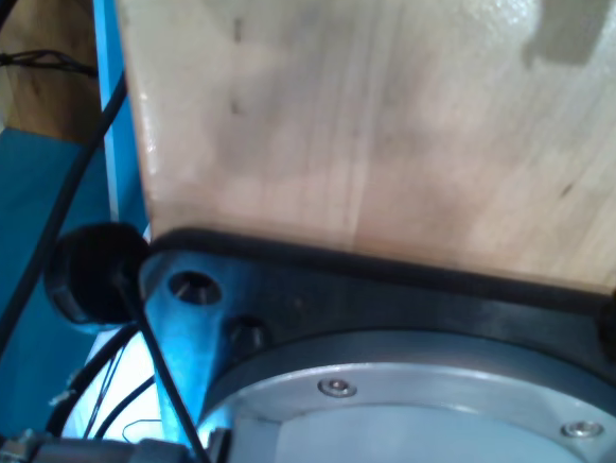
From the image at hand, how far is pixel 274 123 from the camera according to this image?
11.4cm

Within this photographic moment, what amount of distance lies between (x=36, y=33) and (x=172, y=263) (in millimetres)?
1138

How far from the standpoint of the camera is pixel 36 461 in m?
0.149

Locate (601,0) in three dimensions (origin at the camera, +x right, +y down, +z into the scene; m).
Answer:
(0.041, -0.033, 0.092)

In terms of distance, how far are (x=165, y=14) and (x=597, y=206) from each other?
82 millimetres

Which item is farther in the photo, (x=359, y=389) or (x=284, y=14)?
(x=359, y=389)

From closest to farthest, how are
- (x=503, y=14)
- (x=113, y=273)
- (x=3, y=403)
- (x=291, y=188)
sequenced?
(x=503, y=14)
(x=291, y=188)
(x=113, y=273)
(x=3, y=403)

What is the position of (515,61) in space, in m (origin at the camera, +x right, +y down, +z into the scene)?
(0.032, -0.026, 0.100)

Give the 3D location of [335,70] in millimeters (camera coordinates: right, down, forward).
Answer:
(4, -26, 105)

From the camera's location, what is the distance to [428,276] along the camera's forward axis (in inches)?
5.27

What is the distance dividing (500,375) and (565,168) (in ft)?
0.144

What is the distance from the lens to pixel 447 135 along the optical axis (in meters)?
0.111

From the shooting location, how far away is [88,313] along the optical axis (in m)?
0.147

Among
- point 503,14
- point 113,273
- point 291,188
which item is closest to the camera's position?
point 503,14

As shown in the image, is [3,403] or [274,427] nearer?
[274,427]

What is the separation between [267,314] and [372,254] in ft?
0.093

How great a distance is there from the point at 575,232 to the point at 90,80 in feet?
3.898

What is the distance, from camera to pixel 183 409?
0.147 metres

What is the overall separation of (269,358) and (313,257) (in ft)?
0.083

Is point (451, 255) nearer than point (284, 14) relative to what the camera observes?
No

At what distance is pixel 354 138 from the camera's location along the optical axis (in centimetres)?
11.4

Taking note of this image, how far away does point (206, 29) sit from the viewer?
103 millimetres

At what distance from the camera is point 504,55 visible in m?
0.100
